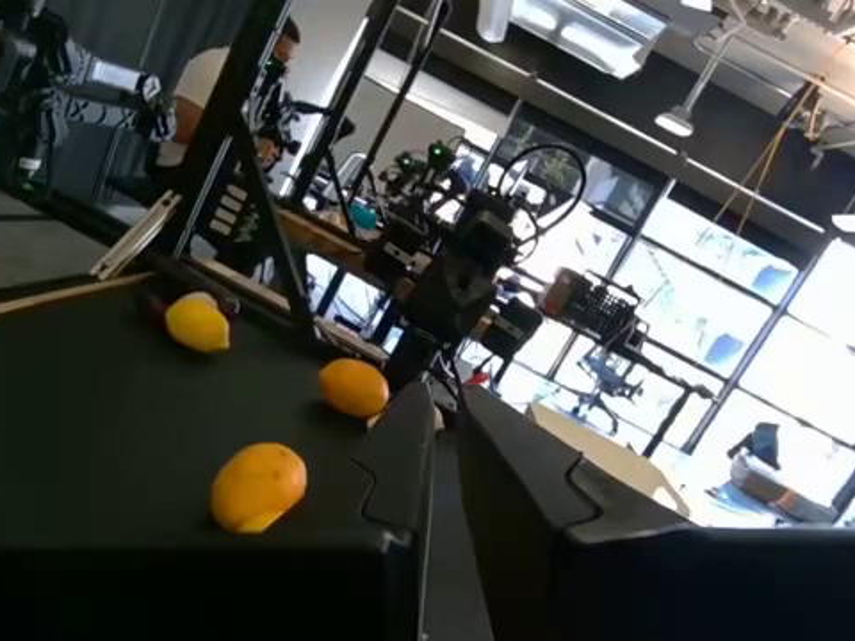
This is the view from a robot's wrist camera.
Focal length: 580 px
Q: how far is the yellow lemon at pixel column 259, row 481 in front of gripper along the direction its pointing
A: Around 209 mm to go.
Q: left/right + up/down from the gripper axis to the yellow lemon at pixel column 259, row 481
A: It's 102 mm left and 168 mm down in the gripper's frame.
